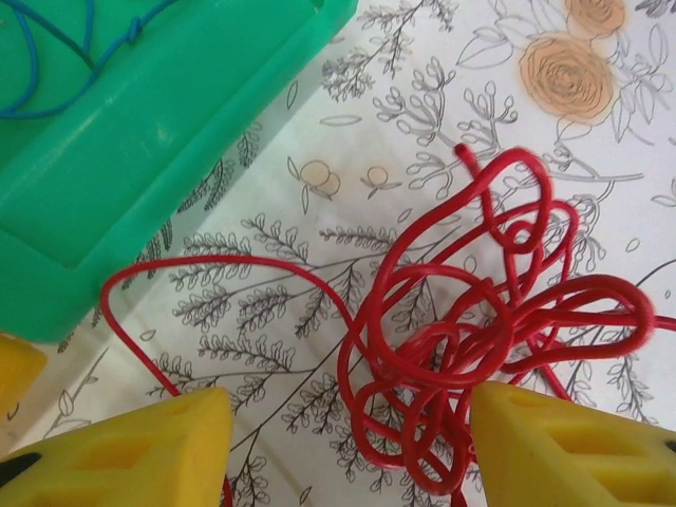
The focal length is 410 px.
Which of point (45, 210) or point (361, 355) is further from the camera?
point (361, 355)

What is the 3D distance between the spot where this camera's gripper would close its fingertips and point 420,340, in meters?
0.025

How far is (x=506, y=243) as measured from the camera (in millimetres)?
128

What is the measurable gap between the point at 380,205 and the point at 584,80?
100 millimetres

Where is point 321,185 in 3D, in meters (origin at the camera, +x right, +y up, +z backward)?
(-0.006, 0.022, -0.132)

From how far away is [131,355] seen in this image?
4.37 inches

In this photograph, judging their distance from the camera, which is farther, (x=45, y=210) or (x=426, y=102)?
(x=426, y=102)

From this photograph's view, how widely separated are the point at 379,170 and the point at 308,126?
0.091 ft

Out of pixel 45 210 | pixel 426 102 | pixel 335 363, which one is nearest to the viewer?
pixel 45 210

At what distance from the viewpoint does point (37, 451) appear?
0.065 m

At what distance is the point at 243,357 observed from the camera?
0.115m

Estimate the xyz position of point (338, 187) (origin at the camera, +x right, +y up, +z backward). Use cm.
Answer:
(-0.1, 2.1, -13.2)

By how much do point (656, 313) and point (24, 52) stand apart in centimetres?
21.9

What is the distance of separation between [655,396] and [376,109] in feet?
0.426

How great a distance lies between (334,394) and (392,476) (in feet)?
0.089

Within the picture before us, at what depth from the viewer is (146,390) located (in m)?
0.109

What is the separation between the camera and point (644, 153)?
153 millimetres

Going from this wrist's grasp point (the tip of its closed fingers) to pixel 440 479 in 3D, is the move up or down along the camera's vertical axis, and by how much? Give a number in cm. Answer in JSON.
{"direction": "down", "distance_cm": 2.7}

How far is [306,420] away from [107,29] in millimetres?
137

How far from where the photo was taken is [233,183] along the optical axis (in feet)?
0.419

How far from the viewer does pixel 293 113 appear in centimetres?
13.7

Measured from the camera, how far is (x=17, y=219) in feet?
0.238

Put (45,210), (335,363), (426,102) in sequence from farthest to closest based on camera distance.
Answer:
(426,102)
(335,363)
(45,210)

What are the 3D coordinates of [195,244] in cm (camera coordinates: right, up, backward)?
(-4.3, 0.3, -12.1)

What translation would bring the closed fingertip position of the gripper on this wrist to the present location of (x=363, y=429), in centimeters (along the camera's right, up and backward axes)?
(0.4, -1.2, -1.6)

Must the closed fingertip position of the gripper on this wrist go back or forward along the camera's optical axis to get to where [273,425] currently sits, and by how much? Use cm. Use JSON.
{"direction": "forward", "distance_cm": 1.8}

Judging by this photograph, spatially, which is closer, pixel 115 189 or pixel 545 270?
pixel 115 189
